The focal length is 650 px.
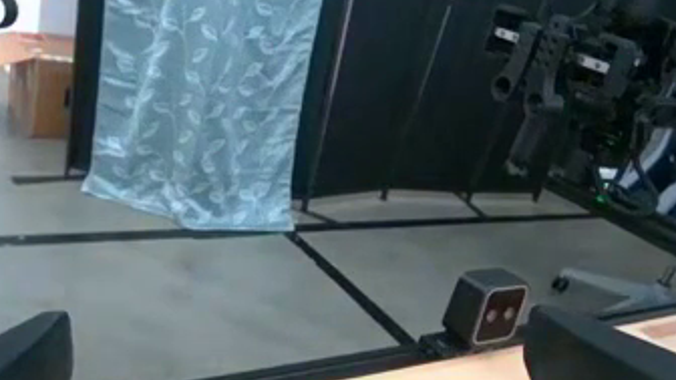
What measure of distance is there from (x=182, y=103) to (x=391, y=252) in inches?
42.02

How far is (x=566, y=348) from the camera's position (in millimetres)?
99

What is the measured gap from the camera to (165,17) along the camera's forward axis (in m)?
2.395

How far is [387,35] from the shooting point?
2.988 meters

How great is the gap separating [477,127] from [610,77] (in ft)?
9.125

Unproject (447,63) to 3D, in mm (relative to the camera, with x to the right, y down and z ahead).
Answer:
(507, -596, 3247)

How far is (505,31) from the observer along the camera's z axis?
80.8 cm

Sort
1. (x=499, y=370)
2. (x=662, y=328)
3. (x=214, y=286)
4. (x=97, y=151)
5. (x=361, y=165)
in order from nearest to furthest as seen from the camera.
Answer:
(x=499, y=370)
(x=662, y=328)
(x=214, y=286)
(x=97, y=151)
(x=361, y=165)

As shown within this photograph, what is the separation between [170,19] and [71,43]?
0.536 metres

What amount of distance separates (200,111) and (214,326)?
93.7 centimetres

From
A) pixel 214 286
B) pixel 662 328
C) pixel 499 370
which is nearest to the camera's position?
pixel 499 370

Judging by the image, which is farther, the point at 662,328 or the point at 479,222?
the point at 479,222

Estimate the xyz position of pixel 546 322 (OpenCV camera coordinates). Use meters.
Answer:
(0.032, 0.021, 0.106)

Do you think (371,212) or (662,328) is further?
(371,212)

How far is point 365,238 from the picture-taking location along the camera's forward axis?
2892mm

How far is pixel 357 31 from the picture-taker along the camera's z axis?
289.3 cm

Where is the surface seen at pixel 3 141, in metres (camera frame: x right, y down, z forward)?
(-1.510, -0.224, 2.810)

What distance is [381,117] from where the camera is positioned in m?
3.150

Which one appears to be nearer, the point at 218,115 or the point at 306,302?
the point at 306,302

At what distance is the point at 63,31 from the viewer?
260.7 centimetres

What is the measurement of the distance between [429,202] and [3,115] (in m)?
2.221

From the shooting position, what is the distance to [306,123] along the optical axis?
2.933 metres

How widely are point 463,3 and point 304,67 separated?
90.0 cm
